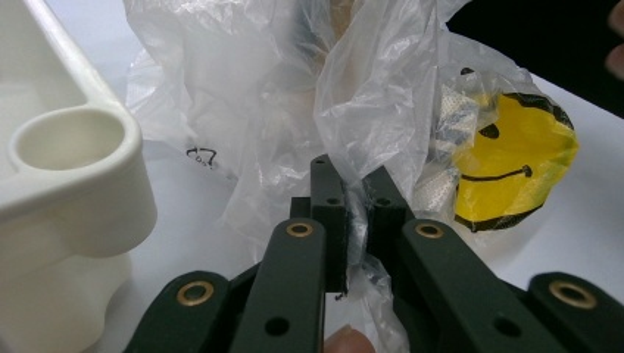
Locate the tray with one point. <69, 158>
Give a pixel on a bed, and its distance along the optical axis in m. I'd need a view that shows the bed, and this one doesn't.
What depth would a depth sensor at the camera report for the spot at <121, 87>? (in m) 0.191 meters.
